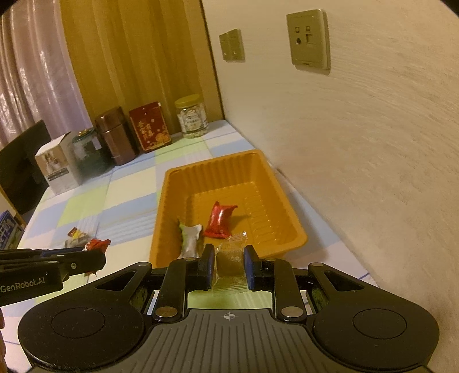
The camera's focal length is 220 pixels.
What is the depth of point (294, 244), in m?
0.261
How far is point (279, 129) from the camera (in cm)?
43.2
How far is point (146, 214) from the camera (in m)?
0.472
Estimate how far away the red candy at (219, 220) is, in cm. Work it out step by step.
Physical span: about 5.8 cm
Edge pixels: (216, 238), (223, 205)
Apparent span = sqrt((223 - 216)^2 + (238 - 205)^2) = 34 px
Distance from the camera = focal length * physical span / apparent span = 220 * 5.8 / 34 = 37.5 cm
